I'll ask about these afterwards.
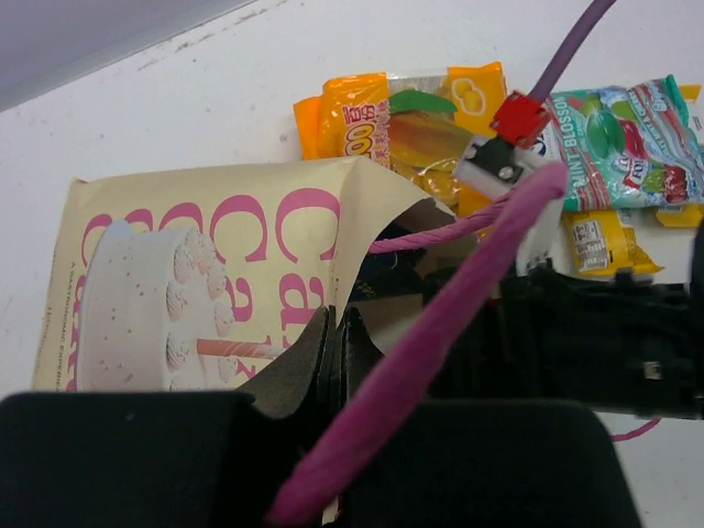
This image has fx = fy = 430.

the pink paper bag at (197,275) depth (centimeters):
16.8
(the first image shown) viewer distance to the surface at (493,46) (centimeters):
42.6
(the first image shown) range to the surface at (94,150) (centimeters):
41.1
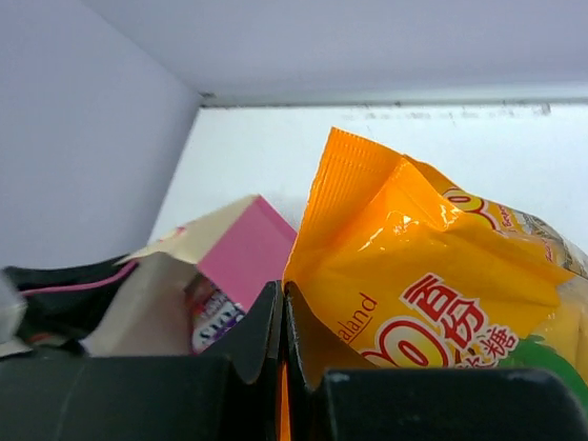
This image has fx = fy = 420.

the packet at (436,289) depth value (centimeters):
15.1
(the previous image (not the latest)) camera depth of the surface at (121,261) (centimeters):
17.6
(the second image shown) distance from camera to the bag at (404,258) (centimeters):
15.3
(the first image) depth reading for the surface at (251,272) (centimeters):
16.4
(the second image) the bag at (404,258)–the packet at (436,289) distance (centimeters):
1.6
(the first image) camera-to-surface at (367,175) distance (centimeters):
15.9
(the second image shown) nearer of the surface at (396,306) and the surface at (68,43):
surface at (396,306)
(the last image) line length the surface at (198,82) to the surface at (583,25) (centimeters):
68.3
